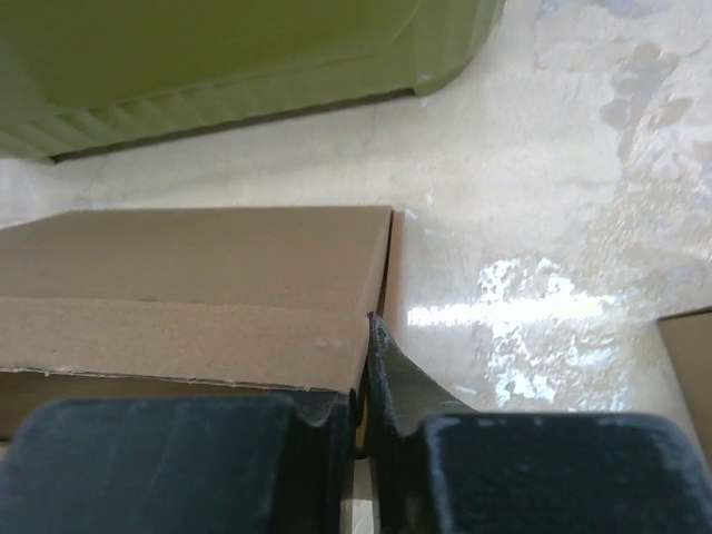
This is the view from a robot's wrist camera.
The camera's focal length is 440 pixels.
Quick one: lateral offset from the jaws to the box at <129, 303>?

6.4 cm to the left.

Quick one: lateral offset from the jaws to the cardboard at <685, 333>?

15.2 cm to the right.

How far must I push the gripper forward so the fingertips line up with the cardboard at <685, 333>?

2.7 cm.

